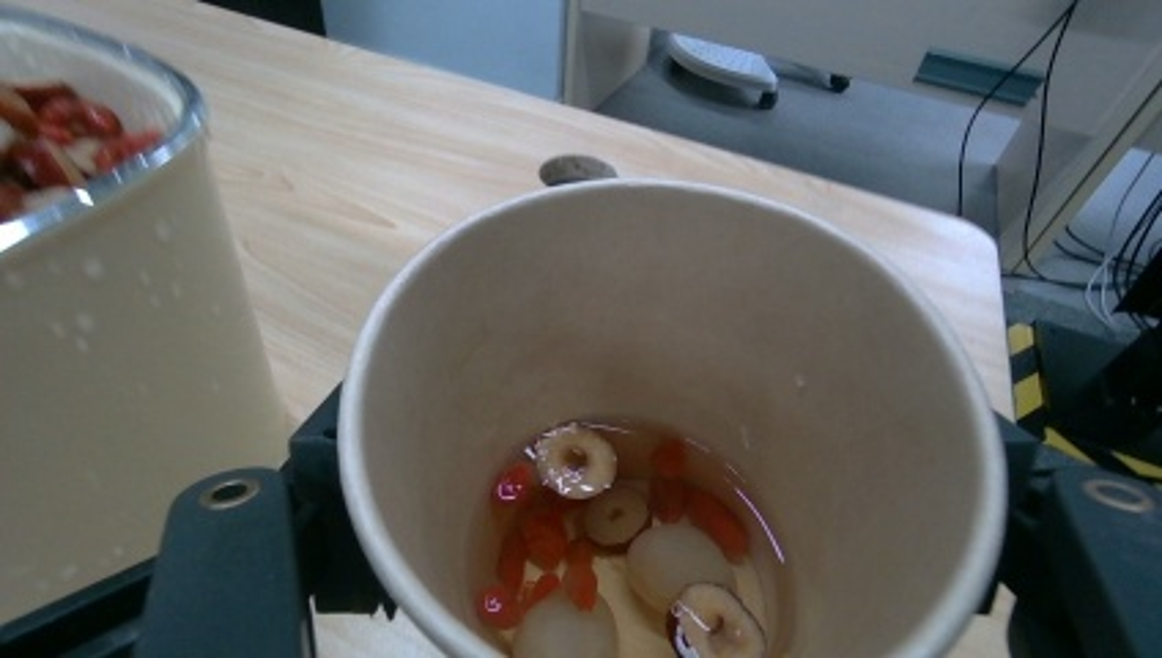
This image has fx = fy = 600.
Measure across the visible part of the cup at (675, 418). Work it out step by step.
Actual size: about 7.3 cm
Opposite edges: (341, 418), (990, 418)
Size in pixels = 990 - 341 = 649 px
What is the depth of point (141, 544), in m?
0.152
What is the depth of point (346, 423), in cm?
6.6
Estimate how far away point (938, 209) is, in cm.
152.9
